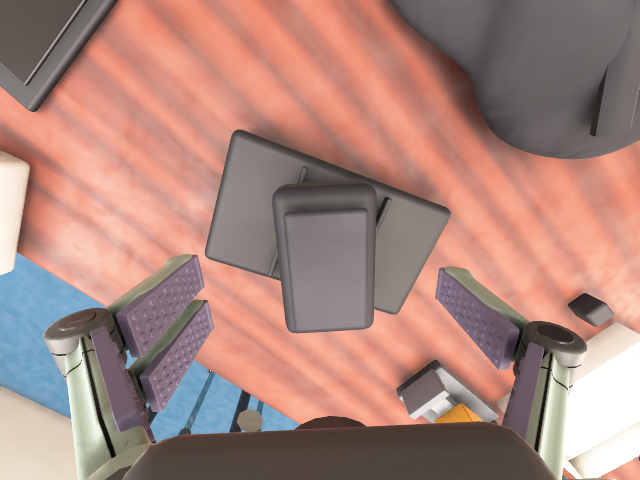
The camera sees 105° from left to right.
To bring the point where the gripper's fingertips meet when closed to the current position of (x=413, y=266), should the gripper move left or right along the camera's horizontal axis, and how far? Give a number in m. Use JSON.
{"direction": "right", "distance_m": 0.095}

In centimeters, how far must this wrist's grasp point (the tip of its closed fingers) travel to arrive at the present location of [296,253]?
5.4

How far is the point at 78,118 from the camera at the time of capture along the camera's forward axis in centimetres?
24.8

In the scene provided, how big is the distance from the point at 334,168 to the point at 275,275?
121mm

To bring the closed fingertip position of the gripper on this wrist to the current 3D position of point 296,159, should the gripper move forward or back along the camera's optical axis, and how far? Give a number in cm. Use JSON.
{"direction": "forward", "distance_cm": 8.9}

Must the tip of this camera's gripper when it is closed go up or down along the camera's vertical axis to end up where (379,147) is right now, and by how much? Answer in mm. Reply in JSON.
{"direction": "up", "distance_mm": 124}

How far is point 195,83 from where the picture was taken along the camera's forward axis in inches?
9.48

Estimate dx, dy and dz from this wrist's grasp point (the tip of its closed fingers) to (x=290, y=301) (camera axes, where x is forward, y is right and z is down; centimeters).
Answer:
(7.6, -2.5, 2.6)

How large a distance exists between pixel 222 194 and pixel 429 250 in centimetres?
20.8

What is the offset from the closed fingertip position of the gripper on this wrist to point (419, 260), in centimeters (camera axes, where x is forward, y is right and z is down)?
(12.4, 10.1, -0.4)

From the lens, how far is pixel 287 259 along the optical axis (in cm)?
19.3

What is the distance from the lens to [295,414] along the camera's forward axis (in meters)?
0.389

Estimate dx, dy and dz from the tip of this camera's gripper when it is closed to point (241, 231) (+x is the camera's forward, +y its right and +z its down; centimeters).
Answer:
(10.8, -7.6, -3.3)

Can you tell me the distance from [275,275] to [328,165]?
0.121 metres

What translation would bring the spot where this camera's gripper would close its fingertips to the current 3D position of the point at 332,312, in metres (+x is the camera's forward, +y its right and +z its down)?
(0.065, 0.009, 0.032)

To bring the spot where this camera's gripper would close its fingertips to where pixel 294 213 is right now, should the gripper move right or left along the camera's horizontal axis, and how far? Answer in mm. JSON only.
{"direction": "left", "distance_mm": 19}

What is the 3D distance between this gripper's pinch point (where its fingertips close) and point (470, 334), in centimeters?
6.9

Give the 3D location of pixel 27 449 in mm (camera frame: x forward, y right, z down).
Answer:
(1233, -1452, 1040)

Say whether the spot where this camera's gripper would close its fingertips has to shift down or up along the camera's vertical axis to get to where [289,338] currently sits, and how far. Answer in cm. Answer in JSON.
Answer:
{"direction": "down", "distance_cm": 11.0}

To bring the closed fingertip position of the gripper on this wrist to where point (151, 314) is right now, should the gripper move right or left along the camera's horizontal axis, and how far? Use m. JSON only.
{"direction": "left", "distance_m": 0.061}
